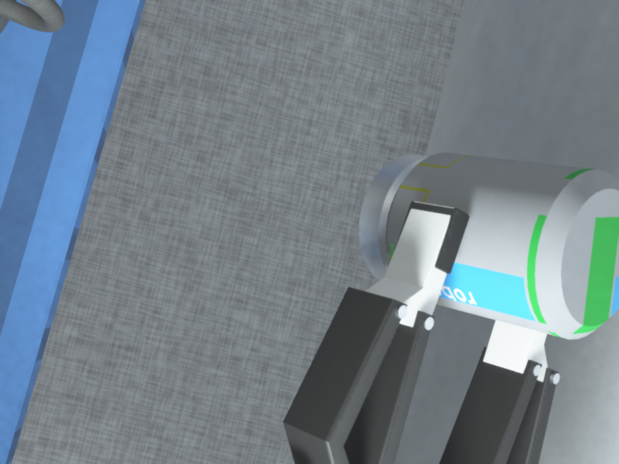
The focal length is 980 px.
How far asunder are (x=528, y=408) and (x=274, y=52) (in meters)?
0.878

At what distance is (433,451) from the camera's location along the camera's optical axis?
0.857m

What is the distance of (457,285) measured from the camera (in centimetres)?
35.6

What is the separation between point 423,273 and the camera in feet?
1.114

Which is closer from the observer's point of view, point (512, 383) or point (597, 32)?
point (512, 383)

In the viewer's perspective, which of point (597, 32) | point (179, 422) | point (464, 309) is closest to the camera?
point (464, 309)

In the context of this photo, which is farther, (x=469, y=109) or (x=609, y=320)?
(x=469, y=109)

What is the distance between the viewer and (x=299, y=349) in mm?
1196

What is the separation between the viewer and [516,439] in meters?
0.399

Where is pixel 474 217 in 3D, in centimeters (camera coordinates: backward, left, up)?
(-34.5, -5.8, 0.5)

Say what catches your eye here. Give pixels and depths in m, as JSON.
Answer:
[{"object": "jar", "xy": [511, 237], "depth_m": 0.333}]

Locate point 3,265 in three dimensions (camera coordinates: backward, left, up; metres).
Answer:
(-0.508, 0.159, -0.017)

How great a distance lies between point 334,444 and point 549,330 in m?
0.086

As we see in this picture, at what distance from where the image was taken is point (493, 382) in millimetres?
392

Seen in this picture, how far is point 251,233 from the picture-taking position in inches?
47.13

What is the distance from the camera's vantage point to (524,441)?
15.59 inches

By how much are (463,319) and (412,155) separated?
49.8 centimetres

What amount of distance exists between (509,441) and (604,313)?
68 mm
